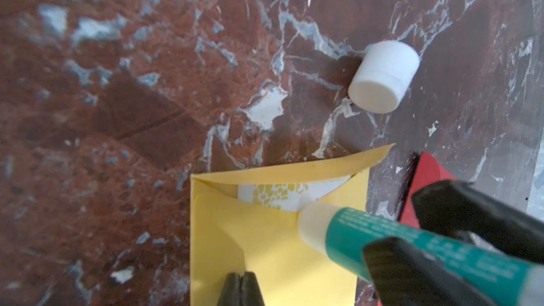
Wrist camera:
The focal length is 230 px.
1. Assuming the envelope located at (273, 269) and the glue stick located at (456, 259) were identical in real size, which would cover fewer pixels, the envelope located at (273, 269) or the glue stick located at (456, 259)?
The envelope.
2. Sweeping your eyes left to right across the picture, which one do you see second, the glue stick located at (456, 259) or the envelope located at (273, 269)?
The glue stick.
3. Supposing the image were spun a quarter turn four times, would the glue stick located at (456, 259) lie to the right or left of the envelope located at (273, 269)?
Right.
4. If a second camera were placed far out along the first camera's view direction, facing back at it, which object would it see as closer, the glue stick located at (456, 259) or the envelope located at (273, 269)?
The envelope.
